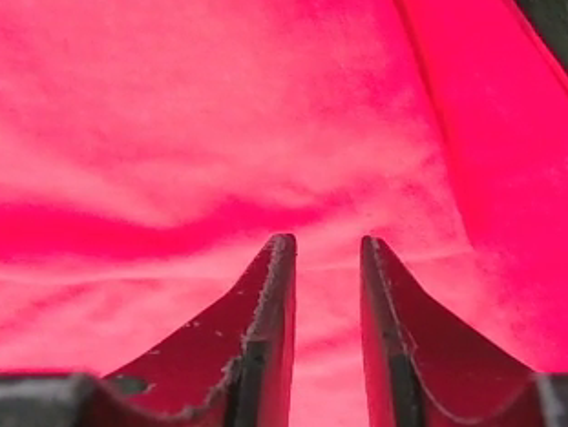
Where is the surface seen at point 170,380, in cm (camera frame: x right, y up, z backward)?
(-1.2, -1.8, -8.0)

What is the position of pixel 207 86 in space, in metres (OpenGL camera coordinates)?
(-0.025, 0.041, -0.233)

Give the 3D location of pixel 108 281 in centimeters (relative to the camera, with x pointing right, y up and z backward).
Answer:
(-6.9, -2.7, -29.2)

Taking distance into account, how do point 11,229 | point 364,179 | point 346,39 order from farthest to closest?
point 11,229
point 364,179
point 346,39

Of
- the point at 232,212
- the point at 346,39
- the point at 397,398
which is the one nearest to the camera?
the point at 397,398

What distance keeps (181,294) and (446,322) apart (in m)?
0.200

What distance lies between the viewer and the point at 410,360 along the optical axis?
8.5 cm

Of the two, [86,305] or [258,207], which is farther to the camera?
[86,305]

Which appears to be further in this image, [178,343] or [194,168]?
[194,168]

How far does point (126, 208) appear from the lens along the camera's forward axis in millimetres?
269

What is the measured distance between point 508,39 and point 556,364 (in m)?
0.127

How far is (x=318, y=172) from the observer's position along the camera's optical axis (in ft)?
0.787

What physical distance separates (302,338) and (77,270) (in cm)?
9.3

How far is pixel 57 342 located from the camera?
0.318 m

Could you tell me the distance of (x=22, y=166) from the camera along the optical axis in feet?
0.882

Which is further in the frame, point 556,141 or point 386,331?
point 556,141

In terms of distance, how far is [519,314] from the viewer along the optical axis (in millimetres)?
256

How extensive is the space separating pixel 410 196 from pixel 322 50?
0.189 feet

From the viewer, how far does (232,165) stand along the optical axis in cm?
24.7

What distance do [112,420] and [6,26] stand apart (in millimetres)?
227

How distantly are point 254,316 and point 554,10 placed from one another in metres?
0.146

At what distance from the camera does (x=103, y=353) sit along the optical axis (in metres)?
0.316

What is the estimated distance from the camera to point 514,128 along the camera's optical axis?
0.217 metres
